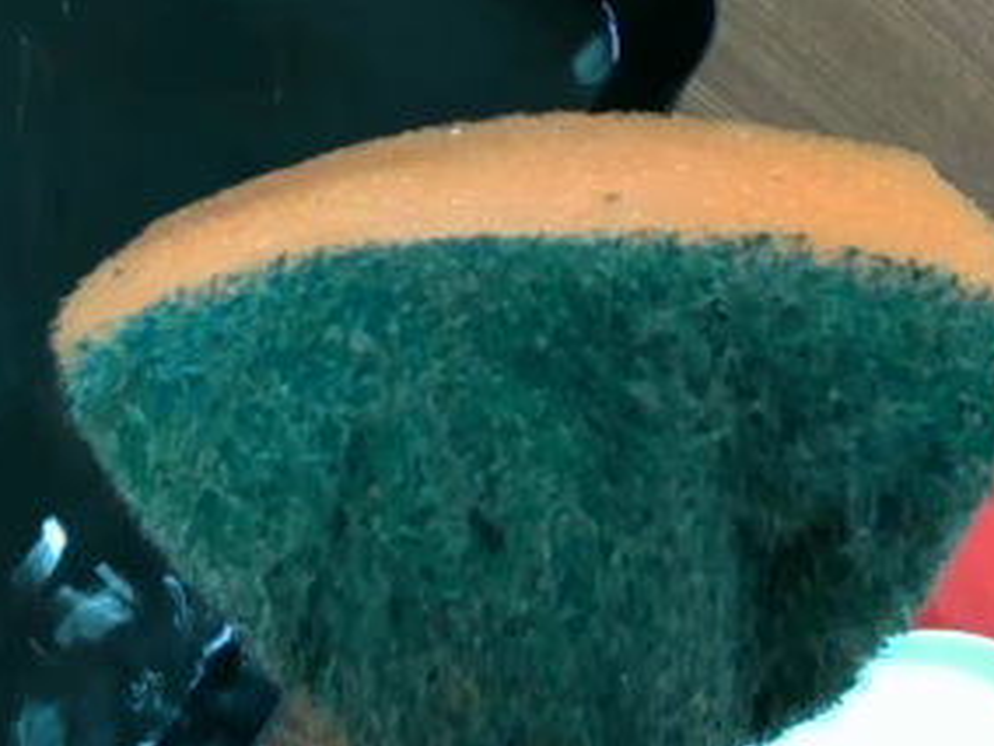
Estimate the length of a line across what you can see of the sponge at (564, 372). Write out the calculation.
Actual span ≈ 4.4 cm
Edge pixels: (362, 148), (845, 684)
Apparent span = √((845 − 362)² + (684 − 148)²) = 722 px
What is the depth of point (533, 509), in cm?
6.2
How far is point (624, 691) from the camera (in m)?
0.064
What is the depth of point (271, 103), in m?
0.262
